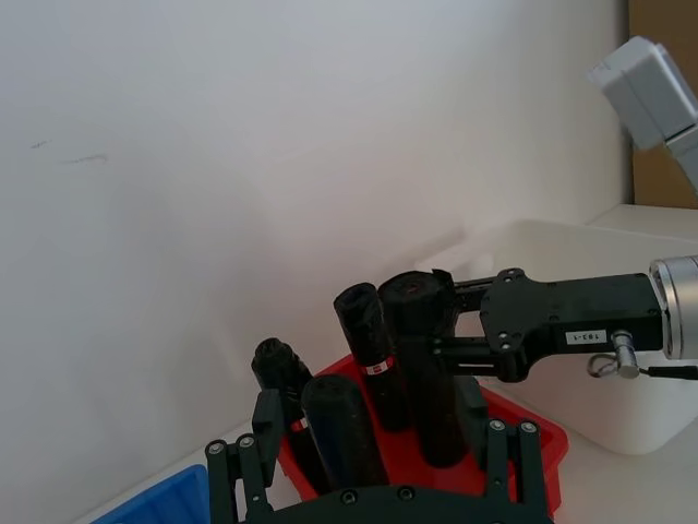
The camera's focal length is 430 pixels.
camera to the spot at (x=395, y=438) distance pls
Measure in centimeters. Answer: 44.5 cm
nearer the camera? the spot at (x=187, y=432) or the spot at (x=622, y=38) Answer: the spot at (x=187, y=432)
Of the spot at (x=424, y=382) and the spot at (x=130, y=93), which sits deeper in the scene? Answer: the spot at (x=130, y=93)
Give me the depth of the spot at (x=175, y=190). Measure in centimeters. Answer: 45.4 cm
Find the depth of the spot at (x=364, y=31). Measure in centimeters. Answer: 52.7 cm
distance from the spot at (x=175, y=190) to the spot at (x=187, y=432)? Measure in centimeters. Answer: 28.2 cm
